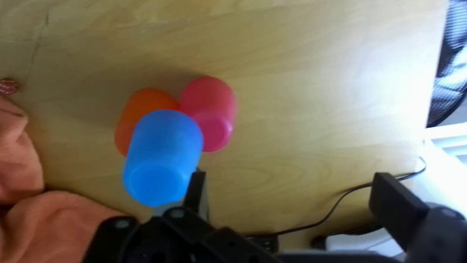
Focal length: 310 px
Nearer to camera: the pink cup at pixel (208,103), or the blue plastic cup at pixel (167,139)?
the blue plastic cup
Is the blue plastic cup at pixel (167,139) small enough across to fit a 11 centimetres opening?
yes
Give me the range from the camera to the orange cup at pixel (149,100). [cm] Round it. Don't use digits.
thirty-seven centimetres
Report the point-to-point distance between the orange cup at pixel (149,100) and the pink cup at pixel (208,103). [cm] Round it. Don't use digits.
eight centimetres
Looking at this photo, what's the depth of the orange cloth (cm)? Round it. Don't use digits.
forty-one centimetres
